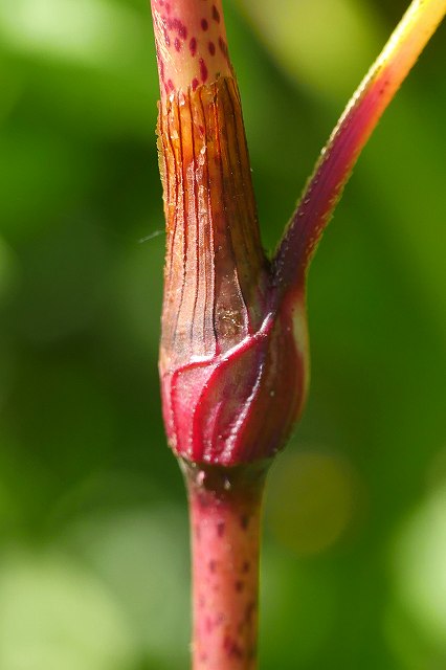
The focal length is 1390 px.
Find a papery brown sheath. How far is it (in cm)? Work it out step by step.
Pixel: (221, 293)
Edges: (196, 89), (240, 463)
Span in pixels = sqrt((240 - 196)^2 + (463 - 89)^2) = 377 px
Real span: about 2.0 cm
Distance from the camera = focal length * real span / span in pixels = 1390 * 2.0 / 377 = 7.4 cm
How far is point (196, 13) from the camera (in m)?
0.07
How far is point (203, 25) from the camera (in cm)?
7.1
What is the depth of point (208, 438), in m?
0.07
